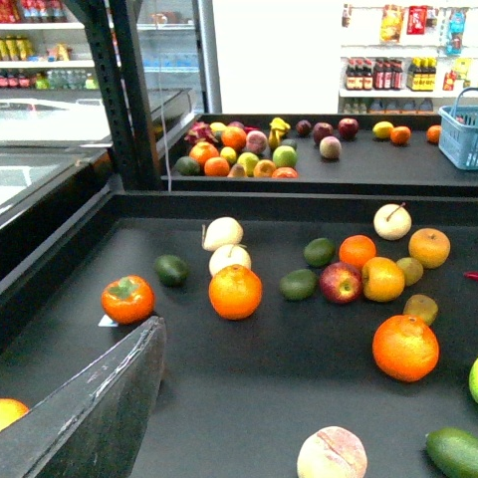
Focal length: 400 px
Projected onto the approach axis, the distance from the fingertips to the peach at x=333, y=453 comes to 0.20 meters.
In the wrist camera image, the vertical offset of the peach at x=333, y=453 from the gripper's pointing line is 0.37 meters down.
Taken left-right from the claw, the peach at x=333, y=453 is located 0.04 meters right.
